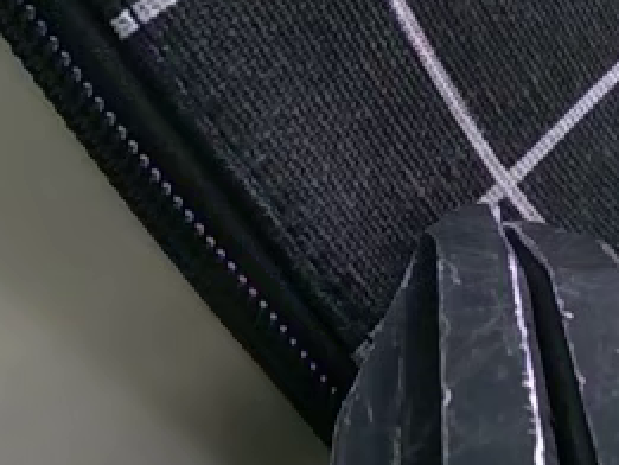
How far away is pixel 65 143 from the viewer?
0.332 feet

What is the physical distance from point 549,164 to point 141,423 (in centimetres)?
5.4

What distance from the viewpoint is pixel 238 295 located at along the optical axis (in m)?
0.092

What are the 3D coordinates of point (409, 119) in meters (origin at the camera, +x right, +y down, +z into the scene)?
(0.011, -0.012, 0.100)

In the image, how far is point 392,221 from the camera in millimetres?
96

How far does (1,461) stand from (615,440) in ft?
0.181

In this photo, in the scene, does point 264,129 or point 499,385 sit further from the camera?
point 264,129

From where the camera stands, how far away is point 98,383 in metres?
0.095

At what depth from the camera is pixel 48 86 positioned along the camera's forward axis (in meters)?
0.092

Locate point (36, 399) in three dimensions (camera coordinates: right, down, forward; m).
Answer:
(-0.025, 0.015, 0.092)

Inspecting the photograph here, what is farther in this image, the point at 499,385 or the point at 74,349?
the point at 74,349

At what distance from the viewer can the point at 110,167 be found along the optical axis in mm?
93

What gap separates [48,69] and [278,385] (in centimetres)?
3.9

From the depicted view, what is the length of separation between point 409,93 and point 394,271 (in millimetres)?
20

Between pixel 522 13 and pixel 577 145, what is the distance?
1.8cm

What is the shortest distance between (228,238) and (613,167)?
5.3cm

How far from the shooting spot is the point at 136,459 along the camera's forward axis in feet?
0.311

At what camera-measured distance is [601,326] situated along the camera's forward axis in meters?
0.069

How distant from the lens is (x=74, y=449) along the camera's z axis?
0.303ft

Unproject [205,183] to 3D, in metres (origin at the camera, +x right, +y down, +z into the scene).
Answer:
(-0.009, -0.005, 0.087)

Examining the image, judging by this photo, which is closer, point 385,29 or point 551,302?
point 551,302
